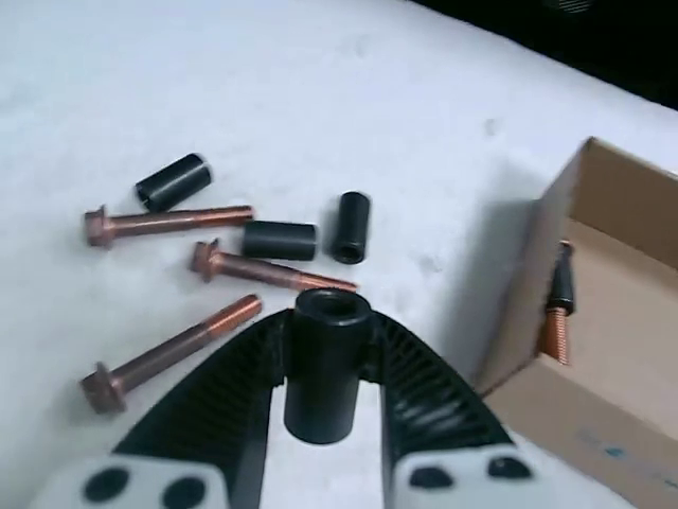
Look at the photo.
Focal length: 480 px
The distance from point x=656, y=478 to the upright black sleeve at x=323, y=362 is 14 centimeters.
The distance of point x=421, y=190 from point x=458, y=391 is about 19 centimeters.
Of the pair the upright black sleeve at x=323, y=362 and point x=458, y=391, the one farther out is the upright black sleeve at x=323, y=362.
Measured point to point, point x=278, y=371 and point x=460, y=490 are 6 centimeters apart.
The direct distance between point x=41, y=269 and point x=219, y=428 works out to 16 centimeters.
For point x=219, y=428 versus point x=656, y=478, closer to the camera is point x=219, y=428.
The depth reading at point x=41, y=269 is 20 centimeters.
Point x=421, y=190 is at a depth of 27 centimeters.
